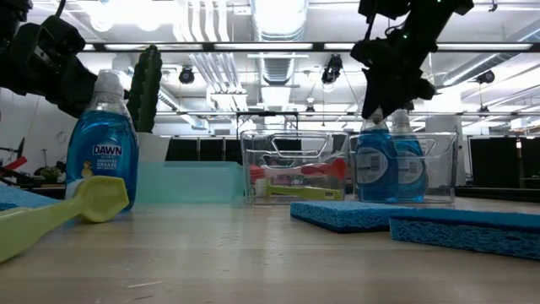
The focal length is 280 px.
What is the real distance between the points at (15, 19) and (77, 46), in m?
0.07
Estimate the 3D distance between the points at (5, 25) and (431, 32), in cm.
59.0
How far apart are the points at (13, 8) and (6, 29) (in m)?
0.03
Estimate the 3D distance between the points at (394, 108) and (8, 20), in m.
0.57
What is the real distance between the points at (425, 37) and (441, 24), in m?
0.03
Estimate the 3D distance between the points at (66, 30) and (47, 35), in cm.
7.3
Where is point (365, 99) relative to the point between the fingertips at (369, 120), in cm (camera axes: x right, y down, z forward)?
-1.4, -3.2, -2.0
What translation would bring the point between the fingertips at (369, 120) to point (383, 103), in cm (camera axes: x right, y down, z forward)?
2.6, -3.0, 0.8
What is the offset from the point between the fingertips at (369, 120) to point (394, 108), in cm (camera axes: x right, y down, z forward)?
3.8, -1.9, -1.0
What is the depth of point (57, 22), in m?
0.38
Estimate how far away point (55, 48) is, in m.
0.38
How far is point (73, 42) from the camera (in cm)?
40.2
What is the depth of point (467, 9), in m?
0.40
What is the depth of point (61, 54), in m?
0.40
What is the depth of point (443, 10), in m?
0.40
